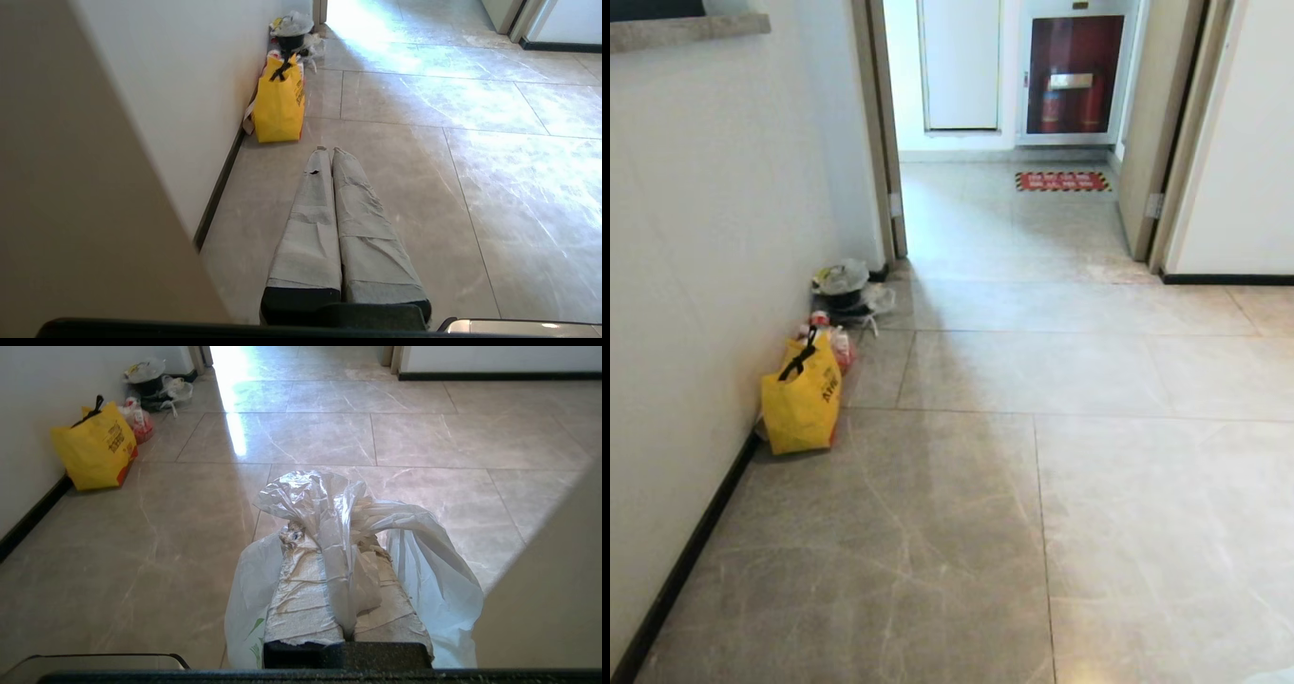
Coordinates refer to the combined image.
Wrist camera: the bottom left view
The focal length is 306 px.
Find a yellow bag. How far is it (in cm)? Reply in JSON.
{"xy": [94, 447], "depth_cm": 106.4}
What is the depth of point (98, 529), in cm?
103.8
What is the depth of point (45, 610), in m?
0.835
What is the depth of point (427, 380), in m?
1.720
